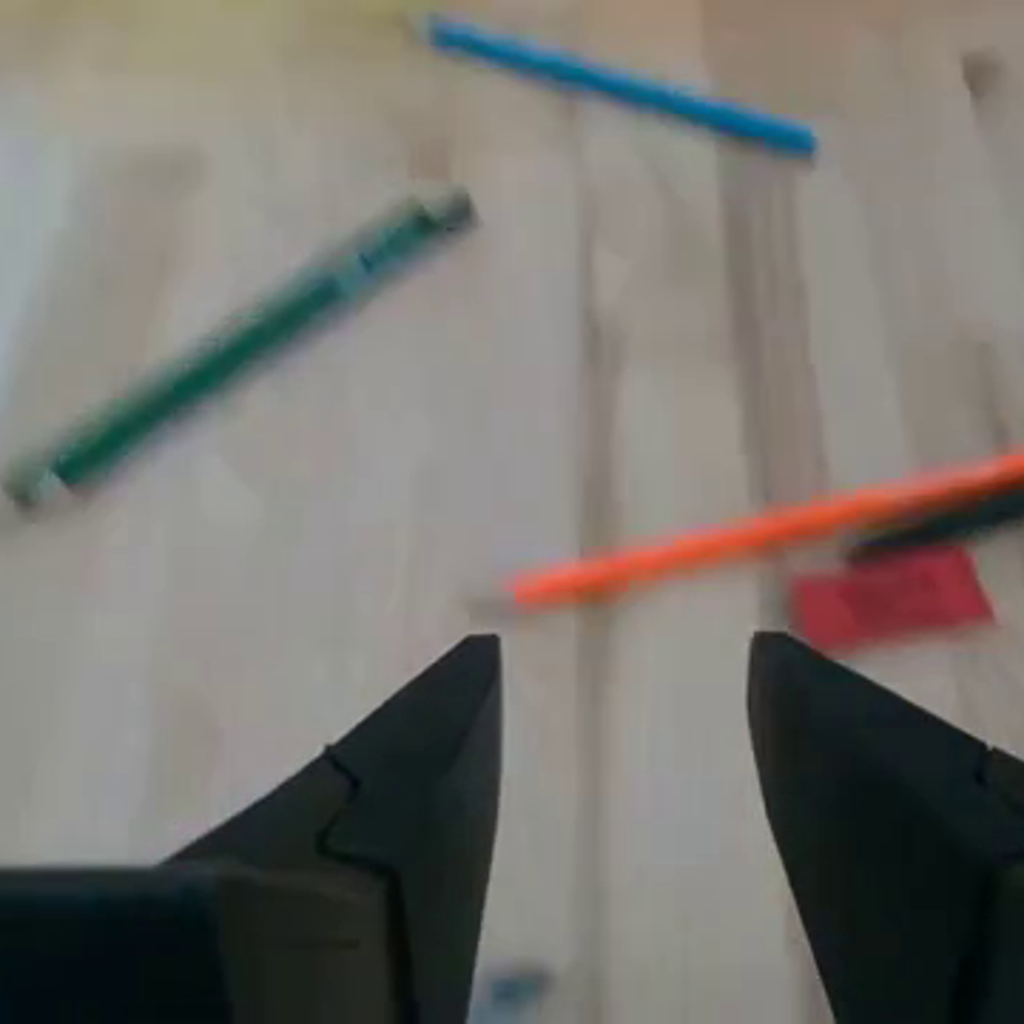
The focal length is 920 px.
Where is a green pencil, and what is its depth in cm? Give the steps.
Location: (55, 473)
Edges: (7, 503), (467, 198)
Apparent size = sqrt((467 - 7)^2 + (503 - 198)^2) = 552 px
Actual size: about 17.5 cm
Distance = focal length * actual size / apparent size = 920 * 17.5 / 552 = 29.2 cm
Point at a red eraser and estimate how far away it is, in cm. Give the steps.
Location: (908, 595)
Edges: (792, 618), (979, 582)
Apparent size = sqrt((979 - 792)^2 + (618 - 582)^2) = 190 px
Actual size: about 5.0 cm
Distance = focal length * actual size / apparent size = 920 * 5.0 / 190 = 24.2 cm
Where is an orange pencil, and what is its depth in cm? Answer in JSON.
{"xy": [868, 507], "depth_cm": 25.2}
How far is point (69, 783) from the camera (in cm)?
23.1
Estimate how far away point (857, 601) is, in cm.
23.6
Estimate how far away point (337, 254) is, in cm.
31.1
